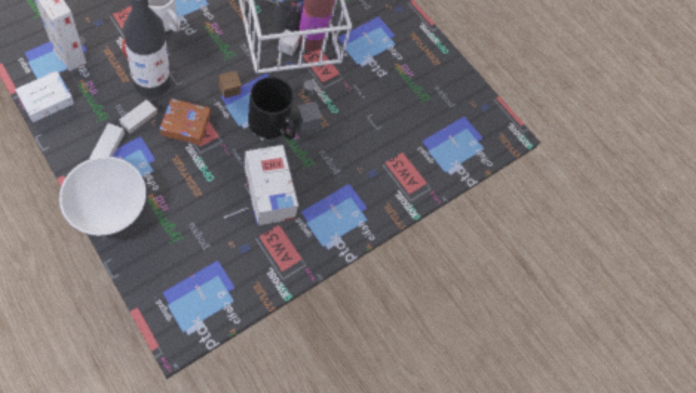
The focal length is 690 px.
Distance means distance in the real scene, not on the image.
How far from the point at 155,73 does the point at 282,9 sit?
12.24 inches

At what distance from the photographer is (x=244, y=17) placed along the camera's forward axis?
1.462 m

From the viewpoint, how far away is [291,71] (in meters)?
1.436

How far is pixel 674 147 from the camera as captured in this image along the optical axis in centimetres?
238.9

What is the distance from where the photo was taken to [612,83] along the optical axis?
2454mm

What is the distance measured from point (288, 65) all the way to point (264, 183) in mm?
311

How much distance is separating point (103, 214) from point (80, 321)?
0.718 m

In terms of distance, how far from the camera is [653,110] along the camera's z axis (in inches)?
95.93

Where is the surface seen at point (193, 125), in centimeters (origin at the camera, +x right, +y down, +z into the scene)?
(-30.4, -13.9, 131.6)

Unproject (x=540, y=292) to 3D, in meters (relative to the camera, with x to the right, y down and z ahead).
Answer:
(0.550, 0.275, 2.101)

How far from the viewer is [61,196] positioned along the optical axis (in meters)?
1.188

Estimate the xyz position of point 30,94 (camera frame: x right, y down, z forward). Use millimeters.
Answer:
(-627, -200, 1279)

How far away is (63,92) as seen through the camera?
1.293 m

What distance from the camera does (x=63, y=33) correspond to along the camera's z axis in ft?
4.063

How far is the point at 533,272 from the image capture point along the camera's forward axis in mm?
2123

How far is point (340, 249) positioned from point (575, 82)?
4.796ft
